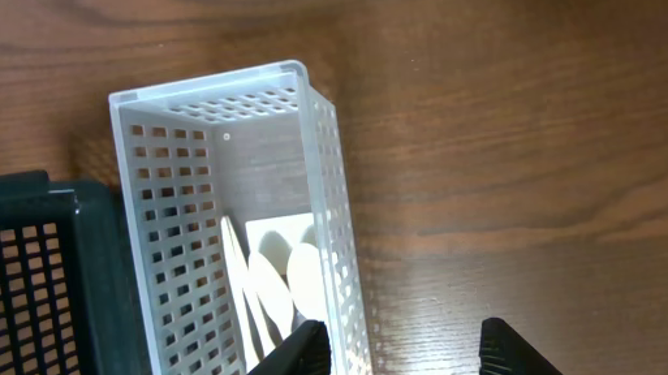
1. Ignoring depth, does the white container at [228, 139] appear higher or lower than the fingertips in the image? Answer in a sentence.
In the image, the white container at [228, 139] appears higher than the fingertips.
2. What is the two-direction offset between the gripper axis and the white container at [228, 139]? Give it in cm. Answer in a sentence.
It's 13.4 centimetres left and 2.5 centimetres down in the gripper's frame.
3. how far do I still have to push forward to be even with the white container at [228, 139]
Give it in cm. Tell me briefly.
24.6 centimetres more.
